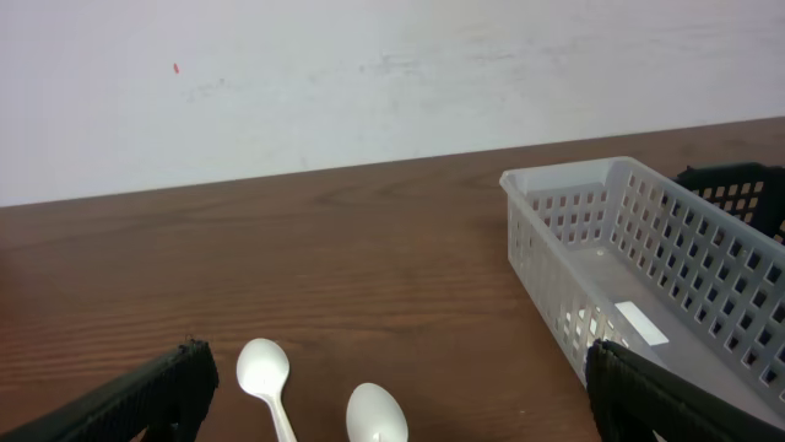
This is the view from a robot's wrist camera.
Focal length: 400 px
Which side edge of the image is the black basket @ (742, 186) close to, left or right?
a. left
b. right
b
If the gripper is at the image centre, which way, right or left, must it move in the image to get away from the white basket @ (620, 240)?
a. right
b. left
b
